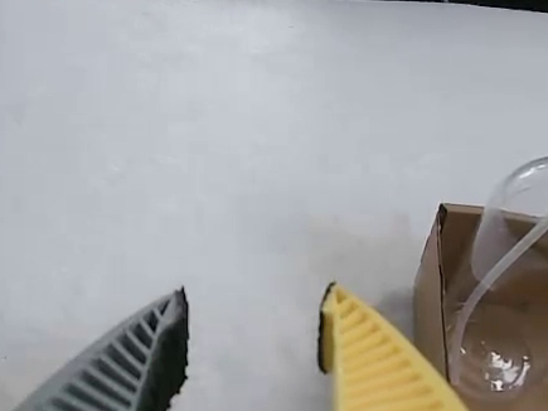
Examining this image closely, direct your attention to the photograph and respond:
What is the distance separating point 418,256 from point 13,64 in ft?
1.008

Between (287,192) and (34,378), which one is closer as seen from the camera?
(34,378)

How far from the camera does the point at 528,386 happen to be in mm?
236

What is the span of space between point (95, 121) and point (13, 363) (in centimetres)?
16.8

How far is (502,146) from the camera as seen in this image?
13.79 inches

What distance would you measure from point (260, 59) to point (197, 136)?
0.309ft

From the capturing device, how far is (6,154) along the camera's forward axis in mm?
332

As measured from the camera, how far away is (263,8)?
18.06 inches

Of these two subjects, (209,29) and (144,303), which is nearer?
(144,303)

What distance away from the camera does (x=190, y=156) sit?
1.103 ft

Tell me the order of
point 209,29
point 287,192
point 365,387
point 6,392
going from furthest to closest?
point 209,29, point 287,192, point 6,392, point 365,387

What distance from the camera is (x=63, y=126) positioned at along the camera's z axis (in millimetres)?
351

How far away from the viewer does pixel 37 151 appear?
335 millimetres

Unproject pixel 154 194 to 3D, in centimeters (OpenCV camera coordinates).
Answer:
(-6.7, -0.6, 31.4)

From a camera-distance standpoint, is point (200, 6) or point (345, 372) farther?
point (200, 6)

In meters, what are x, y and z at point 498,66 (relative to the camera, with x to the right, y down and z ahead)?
(0.155, -0.097, 0.409)

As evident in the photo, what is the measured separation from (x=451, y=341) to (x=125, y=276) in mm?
150

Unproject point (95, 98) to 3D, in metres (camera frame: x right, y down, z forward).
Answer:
(-0.120, -0.071, 0.373)

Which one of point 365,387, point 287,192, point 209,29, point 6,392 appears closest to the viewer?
point 365,387

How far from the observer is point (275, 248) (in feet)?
0.955

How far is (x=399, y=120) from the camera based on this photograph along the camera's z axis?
36.6 centimetres

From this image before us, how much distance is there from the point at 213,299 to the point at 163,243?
0.143ft

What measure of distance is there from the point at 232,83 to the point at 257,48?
0.157 feet
